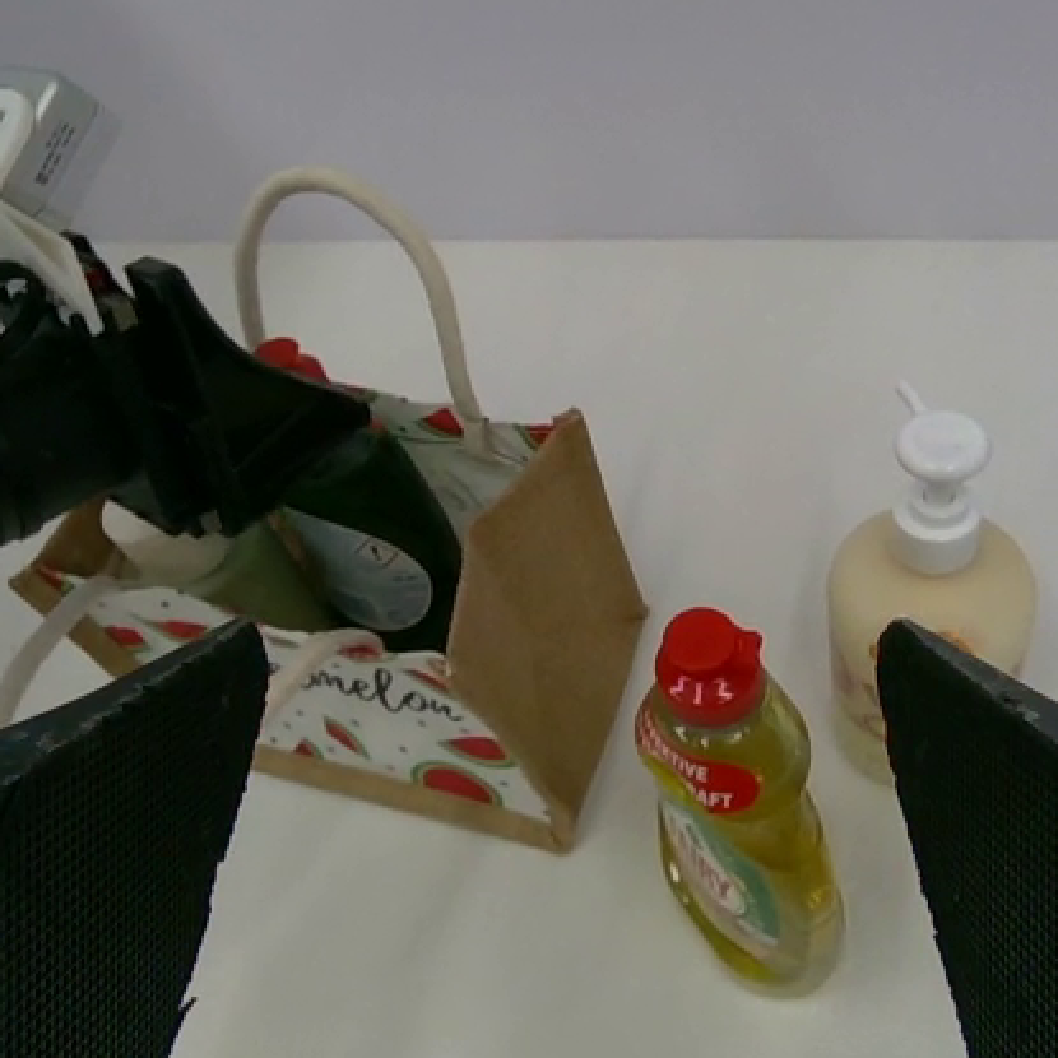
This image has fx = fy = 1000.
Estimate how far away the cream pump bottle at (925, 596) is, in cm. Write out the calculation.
Actual size ≈ 7.6 cm
Edges: (835, 561), (1032, 638)
Size in pixels = sqrt((1032 - 835)^2 + (638 - 561)^2) = 212 px
Distance = focal length * actual size / size in pixels = 1000 * 7.6 / 212 = 35.8 cm
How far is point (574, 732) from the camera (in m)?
0.46
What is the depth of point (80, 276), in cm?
30.3
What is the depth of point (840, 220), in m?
0.70
